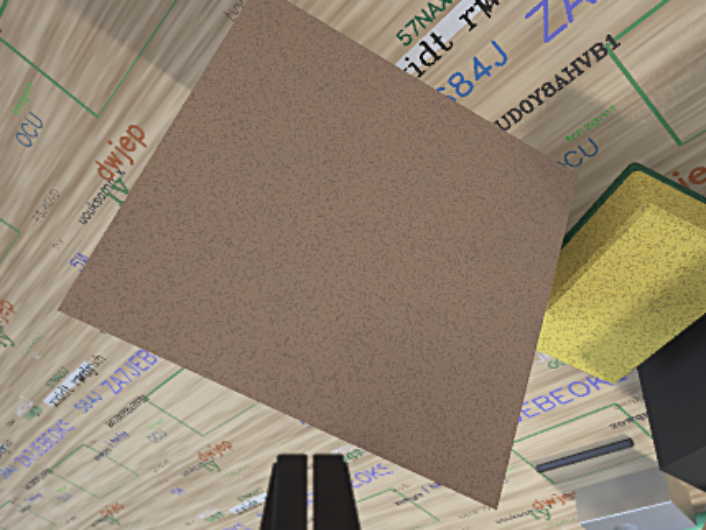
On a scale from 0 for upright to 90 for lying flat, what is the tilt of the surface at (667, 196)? 0°
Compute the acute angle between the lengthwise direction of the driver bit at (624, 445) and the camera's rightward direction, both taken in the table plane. 43°
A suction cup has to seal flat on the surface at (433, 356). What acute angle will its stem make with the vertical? 67°
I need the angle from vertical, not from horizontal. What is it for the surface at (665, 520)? 90°
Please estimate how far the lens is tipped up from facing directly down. 40°
